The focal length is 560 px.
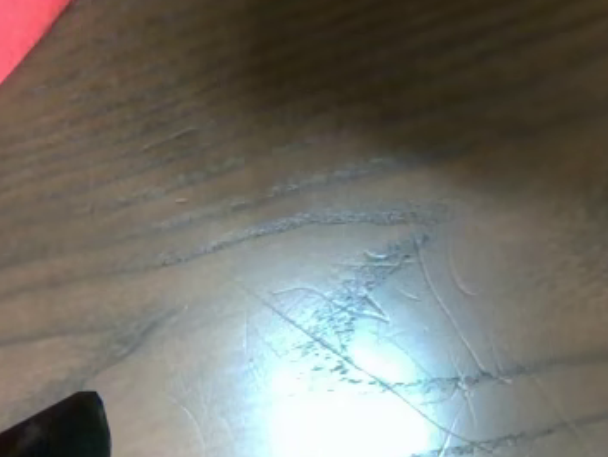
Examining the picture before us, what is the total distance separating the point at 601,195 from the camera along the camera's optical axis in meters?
0.145

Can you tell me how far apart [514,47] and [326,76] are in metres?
0.050

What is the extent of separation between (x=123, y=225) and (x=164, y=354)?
41 mm

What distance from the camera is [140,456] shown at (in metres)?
0.183

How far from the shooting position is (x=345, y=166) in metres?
0.155

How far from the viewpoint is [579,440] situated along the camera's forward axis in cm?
16.1

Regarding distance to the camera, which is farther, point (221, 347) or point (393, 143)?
point (221, 347)

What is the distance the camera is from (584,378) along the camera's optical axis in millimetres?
156

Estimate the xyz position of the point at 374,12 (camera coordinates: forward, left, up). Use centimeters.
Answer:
(14.5, -1.9, 5.6)

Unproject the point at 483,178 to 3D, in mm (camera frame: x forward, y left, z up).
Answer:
(149, -49, 14)

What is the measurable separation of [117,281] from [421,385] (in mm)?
95

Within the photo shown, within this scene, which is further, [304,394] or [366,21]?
[304,394]

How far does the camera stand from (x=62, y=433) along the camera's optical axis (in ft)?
0.290

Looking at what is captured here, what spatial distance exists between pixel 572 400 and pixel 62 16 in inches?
7.10

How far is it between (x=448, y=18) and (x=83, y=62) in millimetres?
99

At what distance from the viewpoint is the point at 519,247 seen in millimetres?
152

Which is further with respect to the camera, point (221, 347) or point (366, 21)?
point (221, 347)

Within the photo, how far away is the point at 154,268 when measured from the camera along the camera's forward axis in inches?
6.66

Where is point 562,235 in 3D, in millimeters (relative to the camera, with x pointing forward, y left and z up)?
(149, -72, -2)

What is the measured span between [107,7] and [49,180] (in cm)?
5.1

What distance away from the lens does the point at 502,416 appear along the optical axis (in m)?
0.163
